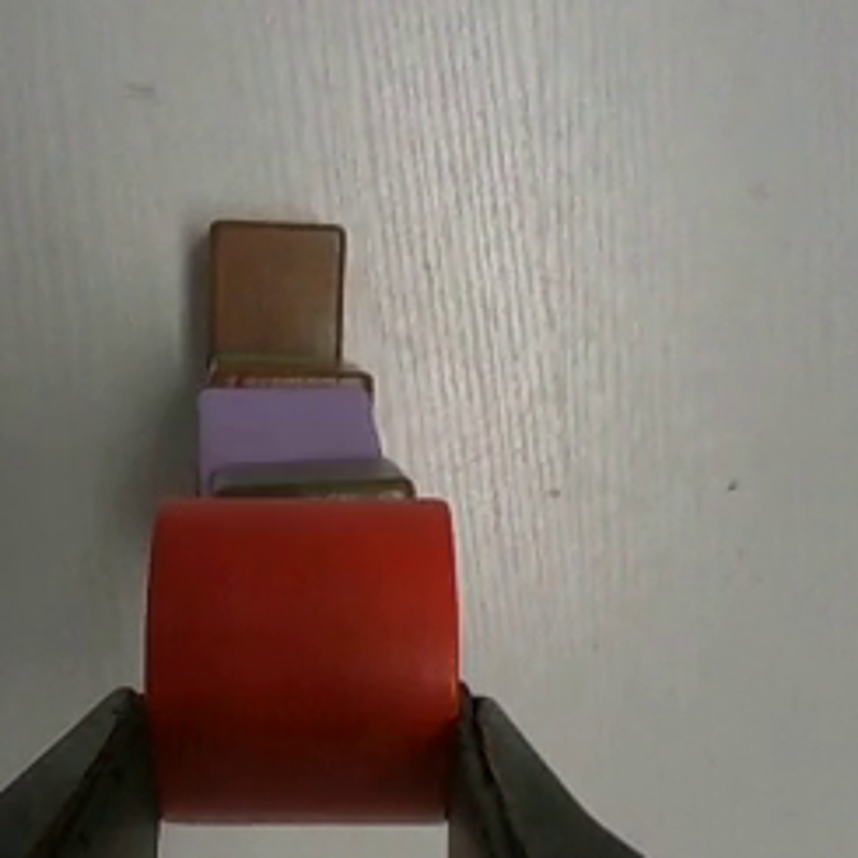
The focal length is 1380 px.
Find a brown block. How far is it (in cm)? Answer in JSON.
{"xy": [274, 274], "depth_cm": 31.2}
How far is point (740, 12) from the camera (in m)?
0.329
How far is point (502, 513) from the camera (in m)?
0.347
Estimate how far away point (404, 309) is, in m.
0.334
